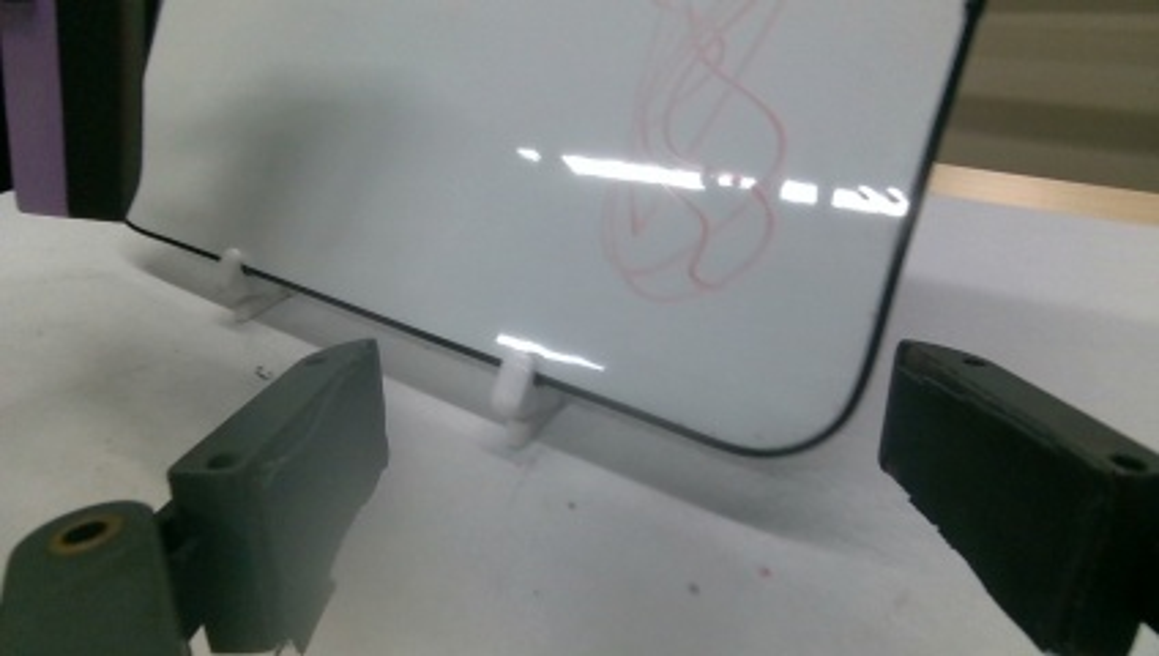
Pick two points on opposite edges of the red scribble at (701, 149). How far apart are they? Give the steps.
Real span ≈ 4.9 cm
Edges: (633, 140), (782, 160)
Apparent span = √((782 − 633)² + (160 − 140)²) = 150 px
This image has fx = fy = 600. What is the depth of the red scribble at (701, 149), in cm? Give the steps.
Distance from the camera = focal length × real span / apparent span = 600 × 4.9 / 150 = 19.6 cm
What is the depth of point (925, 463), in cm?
8.7
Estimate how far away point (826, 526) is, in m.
0.18
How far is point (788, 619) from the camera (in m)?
0.16
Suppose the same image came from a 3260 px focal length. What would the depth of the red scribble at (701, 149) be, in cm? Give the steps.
Distance from the camera = focal length × real span / apparent span = 3260 × 4.9 / 150 = 106.5 cm
